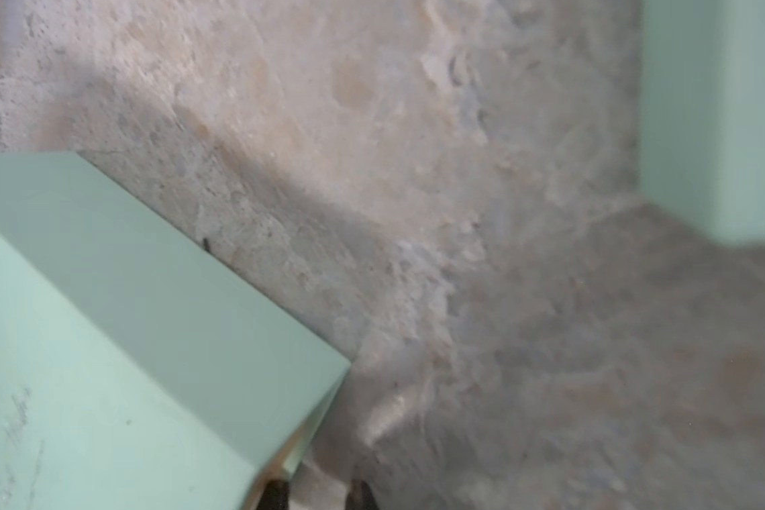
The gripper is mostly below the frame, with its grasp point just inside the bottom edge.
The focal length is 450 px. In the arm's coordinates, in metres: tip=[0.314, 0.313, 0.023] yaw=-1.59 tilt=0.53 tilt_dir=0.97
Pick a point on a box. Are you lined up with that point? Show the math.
Box: pixel (119, 390)
Spot straight below the gripper: (342, 480)
Offset right in the picture ≈ -0.030 m
Offset up in the picture ≈ 0.029 m
Picture right, in the arm's axes = (cos(yaw), sin(yaw)) = (cos(-1.59), sin(-1.59)) = (-0.019, -1.000)
Picture up, in the arm's axes = (-sin(yaw), cos(yaw)) = (1.000, -0.019)
Move = offset right × picture right + offset up × picture up = -0.030 × (-0.019, -1.000) + 0.029 × (1.000, -0.019) = (0.030, 0.029) m
New position = tip + move = (0.314, 0.313) + (0.030, 0.029) = (0.344, 0.342) m
Distance to move = √(0.030² + 0.029²) = 0.042 m
Lined up (within 0.02 m)? 0.042 ≥ 0.02, so no
